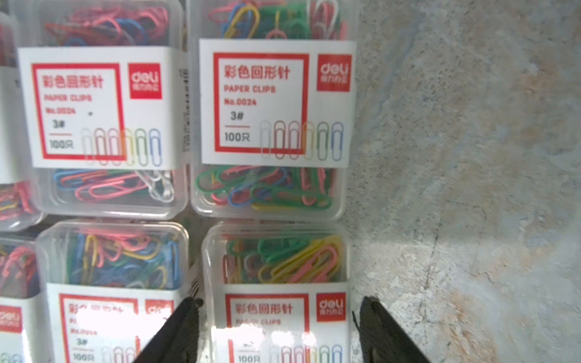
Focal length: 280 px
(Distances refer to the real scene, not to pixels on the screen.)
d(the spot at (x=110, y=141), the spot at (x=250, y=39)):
5.3 cm
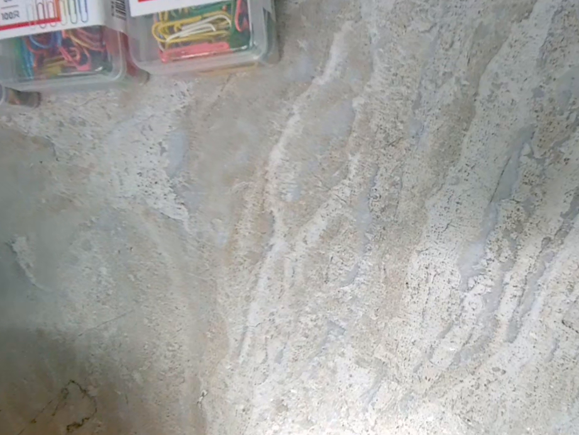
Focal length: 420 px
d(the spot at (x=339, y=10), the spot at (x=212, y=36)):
5.1 cm
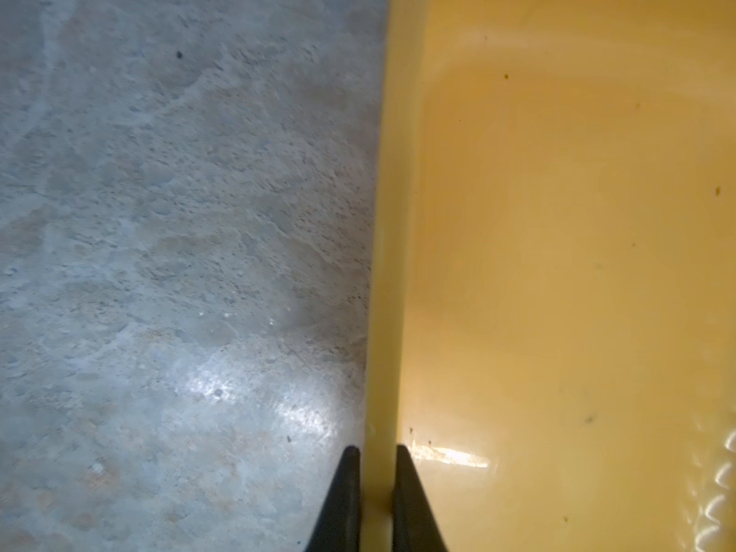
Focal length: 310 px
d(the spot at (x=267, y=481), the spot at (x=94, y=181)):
13.8 cm
